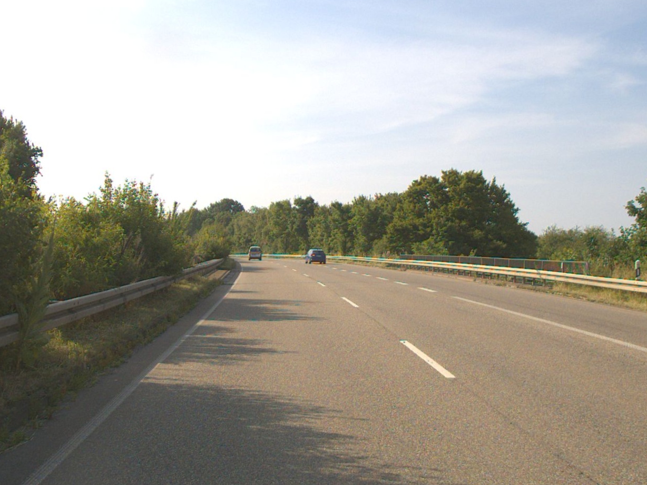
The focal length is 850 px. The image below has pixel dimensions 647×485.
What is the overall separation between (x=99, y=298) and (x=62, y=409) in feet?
17.3

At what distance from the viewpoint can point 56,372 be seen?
8584mm

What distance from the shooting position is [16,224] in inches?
282

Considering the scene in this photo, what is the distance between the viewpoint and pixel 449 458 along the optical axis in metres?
6.22

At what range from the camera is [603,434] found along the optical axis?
7295 millimetres

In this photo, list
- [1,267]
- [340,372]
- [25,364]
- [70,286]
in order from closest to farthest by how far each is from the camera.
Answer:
[1,267], [25,364], [340,372], [70,286]

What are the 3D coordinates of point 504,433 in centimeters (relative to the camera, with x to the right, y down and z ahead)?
(151, 152, 714)

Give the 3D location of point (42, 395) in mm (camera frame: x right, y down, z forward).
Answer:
(-2583, 1340, 7770)

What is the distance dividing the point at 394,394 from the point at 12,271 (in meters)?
4.09

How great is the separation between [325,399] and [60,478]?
3.47 metres

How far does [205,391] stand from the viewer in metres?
9.07

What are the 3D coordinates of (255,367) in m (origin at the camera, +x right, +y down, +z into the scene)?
(-0.86, 1.53, 10.83)

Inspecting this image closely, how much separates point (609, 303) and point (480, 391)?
18.1m

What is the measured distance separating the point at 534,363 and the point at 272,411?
4756mm

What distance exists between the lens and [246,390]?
30.0 ft

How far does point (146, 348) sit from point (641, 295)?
1792 cm

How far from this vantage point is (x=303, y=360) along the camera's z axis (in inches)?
459

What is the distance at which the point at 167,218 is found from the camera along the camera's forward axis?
2107 cm

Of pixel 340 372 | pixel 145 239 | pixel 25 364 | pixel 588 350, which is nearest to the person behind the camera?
pixel 25 364

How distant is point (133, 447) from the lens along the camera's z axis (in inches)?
258

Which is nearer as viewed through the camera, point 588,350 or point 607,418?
point 607,418

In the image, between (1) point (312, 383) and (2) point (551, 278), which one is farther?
(2) point (551, 278)
